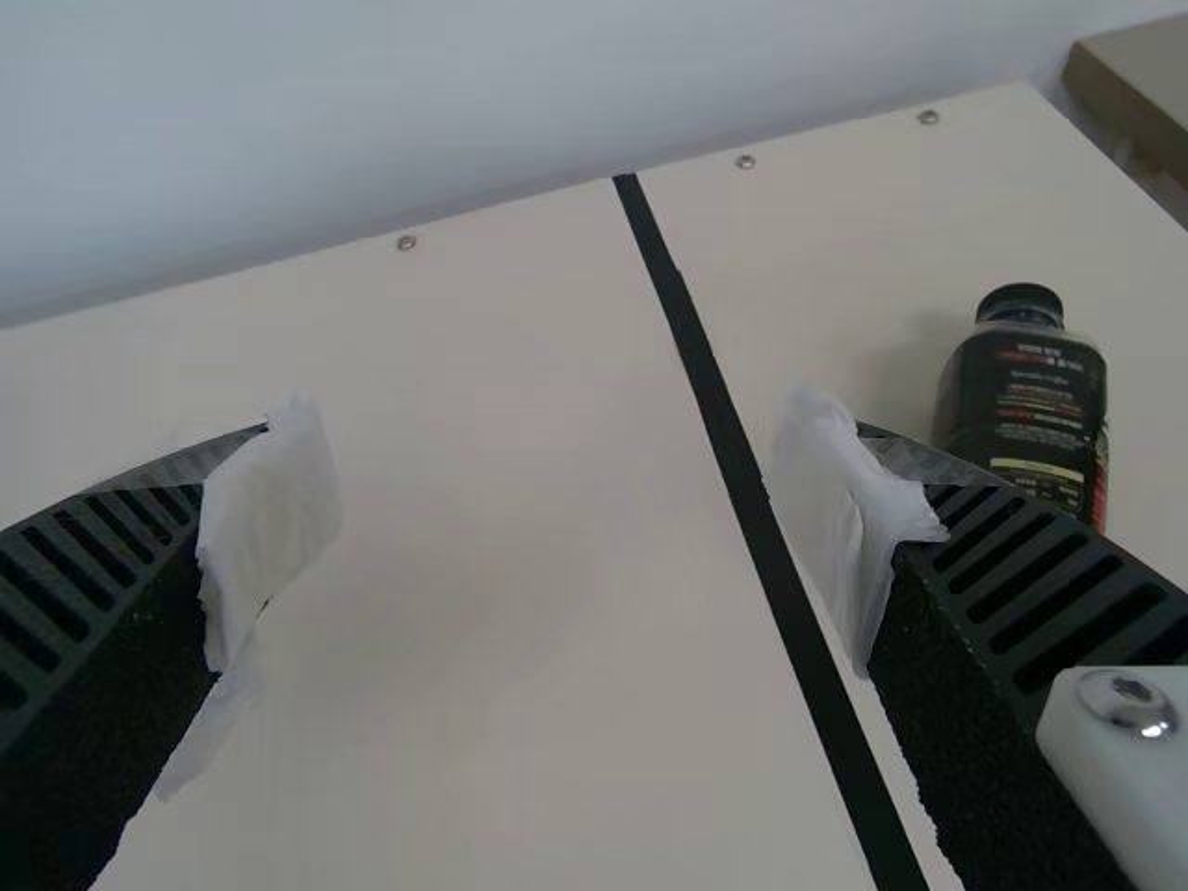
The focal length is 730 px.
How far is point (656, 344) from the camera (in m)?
0.445
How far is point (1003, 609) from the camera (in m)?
0.073
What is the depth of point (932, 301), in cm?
43.8
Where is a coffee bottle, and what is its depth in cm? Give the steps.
Pixel: (1025, 407)
Endpoints: (956, 348), (1107, 426)
Size in the image = √((1107 - 956)² + (426 - 348)²) = 170 px
True size ≈ 6.9 cm
Depth = focal length · true size / size in the image = 730 · 6.9 / 170 = 29.6 cm
